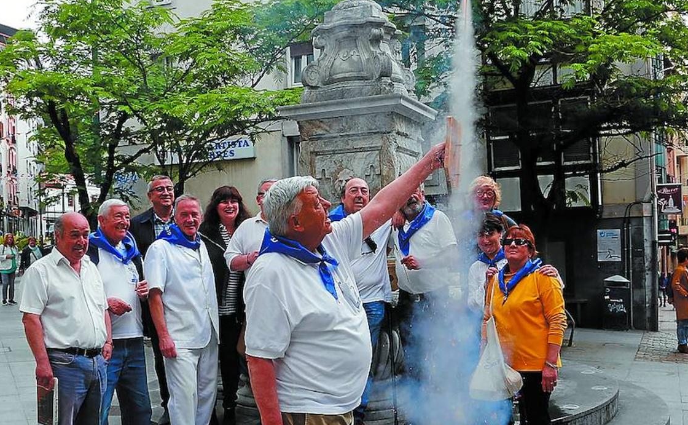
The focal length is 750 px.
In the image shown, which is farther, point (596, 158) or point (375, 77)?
point (596, 158)

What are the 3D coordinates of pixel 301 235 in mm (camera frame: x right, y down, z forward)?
(-166, 88, 2901)

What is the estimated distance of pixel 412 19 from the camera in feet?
40.1

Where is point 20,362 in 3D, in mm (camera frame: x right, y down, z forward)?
(-4462, 2068, 10205)

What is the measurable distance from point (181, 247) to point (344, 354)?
2.15m

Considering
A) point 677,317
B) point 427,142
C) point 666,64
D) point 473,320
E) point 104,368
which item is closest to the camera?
point 104,368

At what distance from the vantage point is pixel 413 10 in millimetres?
12174

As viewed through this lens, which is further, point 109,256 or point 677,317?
point 677,317

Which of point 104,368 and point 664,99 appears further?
point 664,99

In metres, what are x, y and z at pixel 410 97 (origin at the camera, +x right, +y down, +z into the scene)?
(0.52, -0.89, 5.82)

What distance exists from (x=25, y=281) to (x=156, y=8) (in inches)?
400

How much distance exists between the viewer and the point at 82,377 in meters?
4.23

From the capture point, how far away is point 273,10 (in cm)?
1363

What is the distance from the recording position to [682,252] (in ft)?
39.4

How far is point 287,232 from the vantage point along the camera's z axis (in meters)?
2.90

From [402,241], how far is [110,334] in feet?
6.54

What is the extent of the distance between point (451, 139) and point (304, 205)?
0.89m

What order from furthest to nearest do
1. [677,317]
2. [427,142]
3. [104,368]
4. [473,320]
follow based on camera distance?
[677,317] > [427,142] > [473,320] > [104,368]

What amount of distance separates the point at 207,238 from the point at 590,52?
9.26 metres

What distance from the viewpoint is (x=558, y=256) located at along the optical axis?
58.7 feet

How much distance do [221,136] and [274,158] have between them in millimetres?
7303

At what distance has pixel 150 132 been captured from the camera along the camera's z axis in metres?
12.8

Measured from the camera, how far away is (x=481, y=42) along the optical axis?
43.5 ft
